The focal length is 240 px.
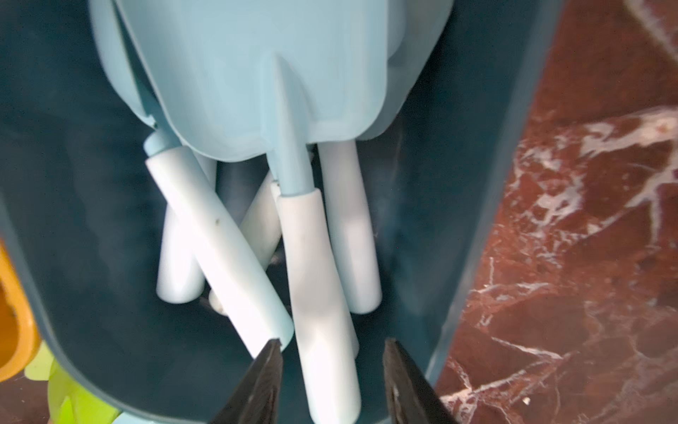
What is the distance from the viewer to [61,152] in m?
0.09

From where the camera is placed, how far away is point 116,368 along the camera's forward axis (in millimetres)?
113

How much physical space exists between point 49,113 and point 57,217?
3.7 centimetres

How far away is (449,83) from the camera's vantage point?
0.310 ft

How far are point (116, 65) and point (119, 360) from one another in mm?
122

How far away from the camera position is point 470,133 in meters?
0.08

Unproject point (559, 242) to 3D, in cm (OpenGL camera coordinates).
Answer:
(14.5, -1.8, -15.1)

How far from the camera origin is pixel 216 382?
12.3 centimetres

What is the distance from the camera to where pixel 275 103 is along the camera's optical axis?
82mm

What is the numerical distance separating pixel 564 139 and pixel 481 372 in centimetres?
16.5

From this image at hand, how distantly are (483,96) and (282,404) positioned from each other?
150 millimetres

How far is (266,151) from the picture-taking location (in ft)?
0.30

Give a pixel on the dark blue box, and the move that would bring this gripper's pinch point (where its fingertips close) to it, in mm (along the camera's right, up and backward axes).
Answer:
[476,183], offset (46, 59, 19)

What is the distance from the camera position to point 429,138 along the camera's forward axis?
110 mm

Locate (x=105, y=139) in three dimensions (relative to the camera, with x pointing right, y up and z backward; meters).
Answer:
(-0.104, 0.031, -0.109)

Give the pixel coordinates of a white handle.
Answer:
(315,275)

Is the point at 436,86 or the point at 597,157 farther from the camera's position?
the point at 597,157

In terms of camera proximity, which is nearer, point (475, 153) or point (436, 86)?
point (475, 153)
